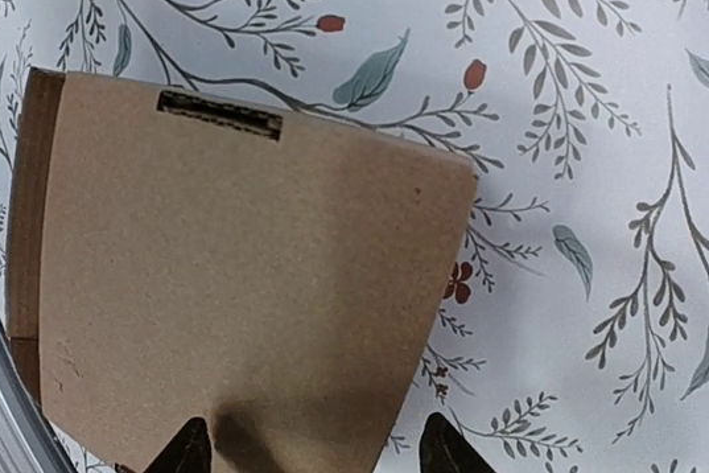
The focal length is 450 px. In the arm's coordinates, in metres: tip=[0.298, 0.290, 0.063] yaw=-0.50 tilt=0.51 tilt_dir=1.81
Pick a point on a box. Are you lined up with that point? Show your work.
Box: pixel (223, 260)
Spot straight below the gripper: (314, 438)
Error right in the image ~ -0.015 m
Error up in the image ~ 0.043 m
Image right, in the arm's axes = (cos(yaw), sin(yaw)) = (cos(-0.50), sin(-0.50)) = (0.878, -0.479)
Image up, in the arm's axes = (-sin(yaw), cos(yaw)) = (0.479, 0.878)
Move = error right * image right + error up * image up = -0.015 * (0.878, -0.479) + 0.043 * (0.479, 0.878) = (0.007, 0.045) m
New position = tip + move = (0.298, 0.290) + (0.007, 0.045) = (0.305, 0.335) m
Length of the move = sqrt(0.007**2 + 0.045**2) = 0.046 m
Lined up (within 0.02 m)? 0.046 >= 0.02, so no
